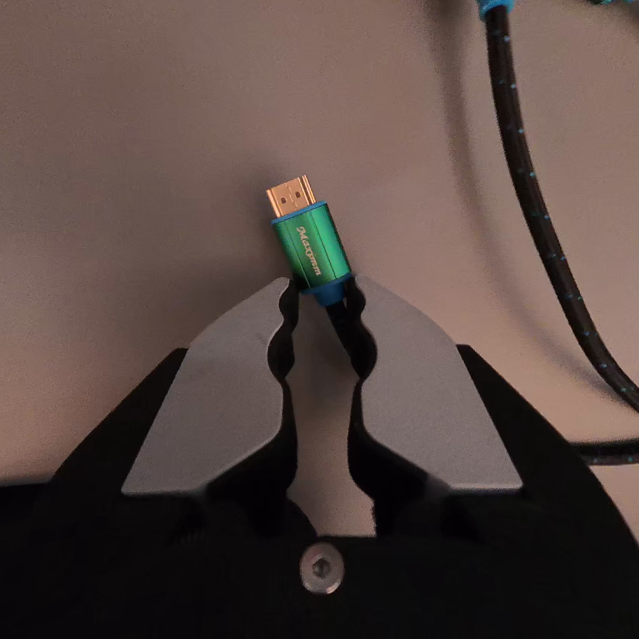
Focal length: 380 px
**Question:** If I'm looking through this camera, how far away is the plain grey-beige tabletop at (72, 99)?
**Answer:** Approximately 13.6 centimeters.

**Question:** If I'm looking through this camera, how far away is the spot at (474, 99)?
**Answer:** Approximately 13.6 centimeters.

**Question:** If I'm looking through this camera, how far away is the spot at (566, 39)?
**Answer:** Approximately 13.2 centimeters.

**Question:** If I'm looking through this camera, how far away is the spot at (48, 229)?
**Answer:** Approximately 14.4 centimeters.

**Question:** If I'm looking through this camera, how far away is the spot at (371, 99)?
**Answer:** Approximately 13.6 centimeters.

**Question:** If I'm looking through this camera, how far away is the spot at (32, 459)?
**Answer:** Approximately 15.9 centimeters.

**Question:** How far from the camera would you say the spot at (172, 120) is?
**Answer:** Approximately 13.8 centimeters.

